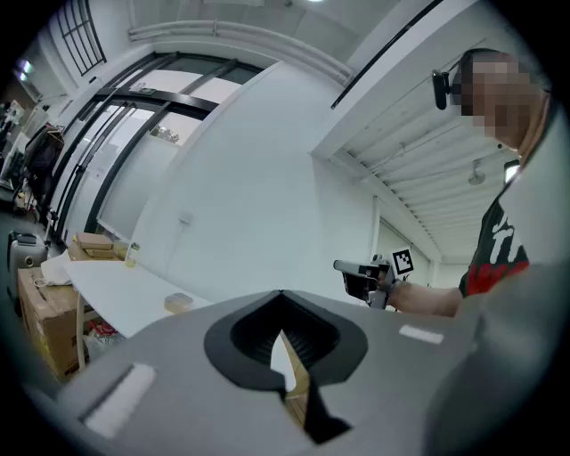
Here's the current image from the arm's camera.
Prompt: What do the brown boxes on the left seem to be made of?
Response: Cardboard

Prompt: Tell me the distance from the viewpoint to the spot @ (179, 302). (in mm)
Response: 502 mm or so.

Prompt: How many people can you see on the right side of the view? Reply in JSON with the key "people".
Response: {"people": 1}

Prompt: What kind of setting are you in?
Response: An indoor room with white walls

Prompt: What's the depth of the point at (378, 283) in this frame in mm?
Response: Maybe 273 mm.

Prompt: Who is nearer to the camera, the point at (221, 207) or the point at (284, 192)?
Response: That would be the point at (221, 207).

